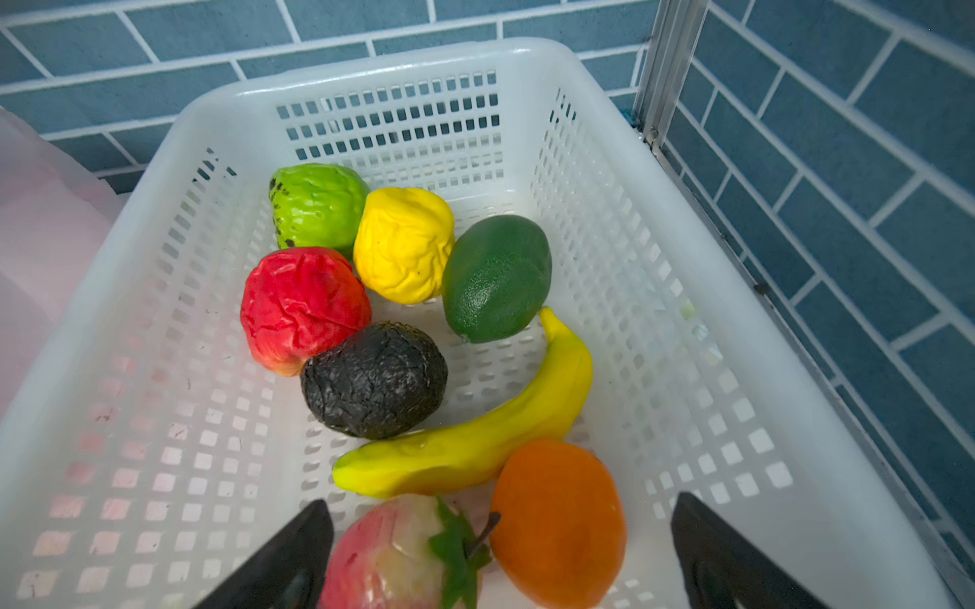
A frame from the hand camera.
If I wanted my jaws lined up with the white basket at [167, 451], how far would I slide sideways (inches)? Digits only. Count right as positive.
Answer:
-5.6
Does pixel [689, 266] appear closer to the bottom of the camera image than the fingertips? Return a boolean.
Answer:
False
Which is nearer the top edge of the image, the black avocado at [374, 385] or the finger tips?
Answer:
The black avocado at [374, 385]
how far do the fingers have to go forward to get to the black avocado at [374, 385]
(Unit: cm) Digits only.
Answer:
7.4
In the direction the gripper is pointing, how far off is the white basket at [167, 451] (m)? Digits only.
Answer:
0.046
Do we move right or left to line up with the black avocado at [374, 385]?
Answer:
left
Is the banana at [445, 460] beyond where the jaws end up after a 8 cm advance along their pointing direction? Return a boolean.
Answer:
False
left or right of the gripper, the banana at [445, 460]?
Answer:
left
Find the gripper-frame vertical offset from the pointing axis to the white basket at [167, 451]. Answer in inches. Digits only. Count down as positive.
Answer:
1.2
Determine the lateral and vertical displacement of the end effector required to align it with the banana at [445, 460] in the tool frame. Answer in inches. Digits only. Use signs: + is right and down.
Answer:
-0.9, 1.9
